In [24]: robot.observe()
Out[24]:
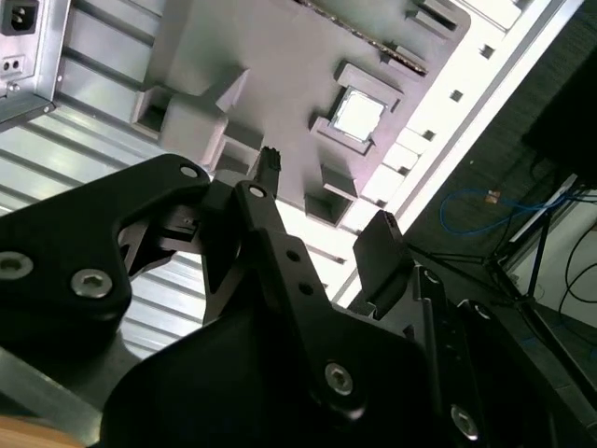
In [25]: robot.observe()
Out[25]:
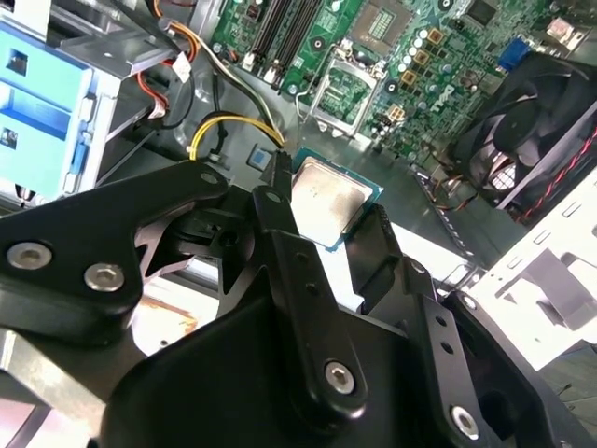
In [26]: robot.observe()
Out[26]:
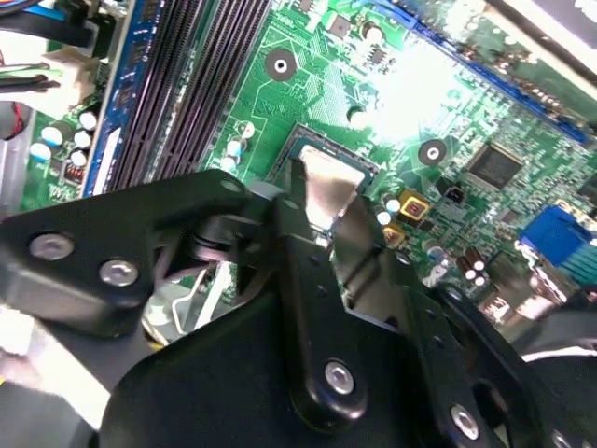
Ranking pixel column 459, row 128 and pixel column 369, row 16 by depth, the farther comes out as pixel column 459, row 128.
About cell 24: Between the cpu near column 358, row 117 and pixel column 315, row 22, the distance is 8.0 cm.
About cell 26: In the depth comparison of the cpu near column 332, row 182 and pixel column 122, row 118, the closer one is pixel column 122, row 118.
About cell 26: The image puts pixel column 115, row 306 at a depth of 6.2 cm.
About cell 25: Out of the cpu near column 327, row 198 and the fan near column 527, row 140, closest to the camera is the cpu.
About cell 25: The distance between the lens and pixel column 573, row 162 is 20.5 cm.
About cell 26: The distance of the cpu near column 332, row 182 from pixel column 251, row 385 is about 11.3 cm.
